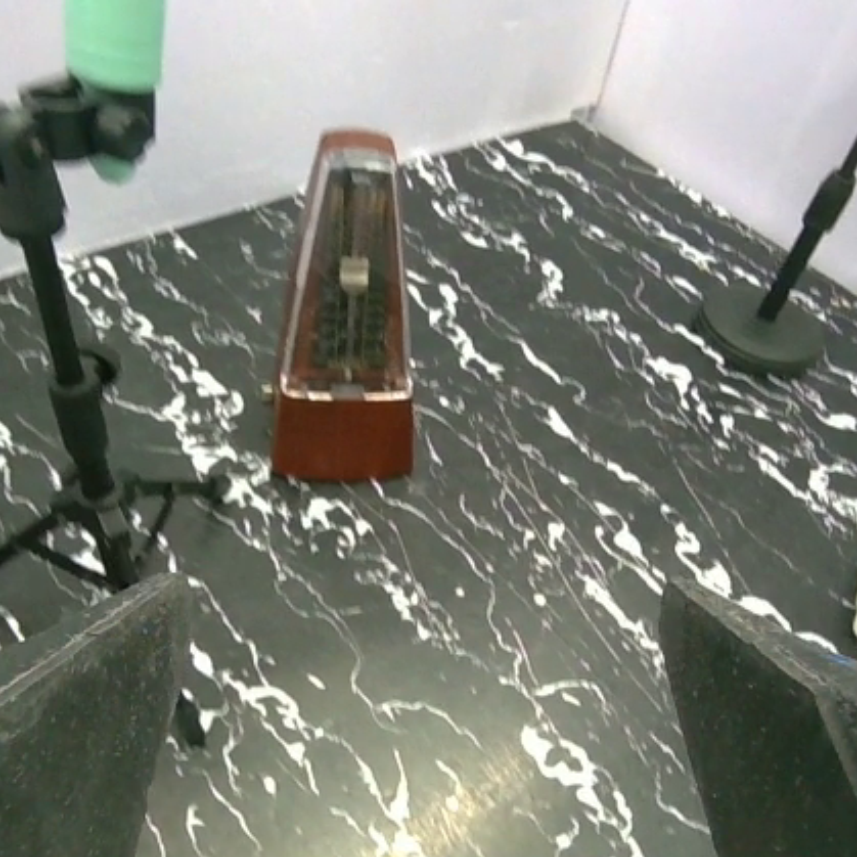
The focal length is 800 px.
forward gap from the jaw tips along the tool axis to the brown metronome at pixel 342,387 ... 0.277 meters
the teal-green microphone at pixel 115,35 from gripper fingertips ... 0.229 meters
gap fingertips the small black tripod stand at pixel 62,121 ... 0.210 meters
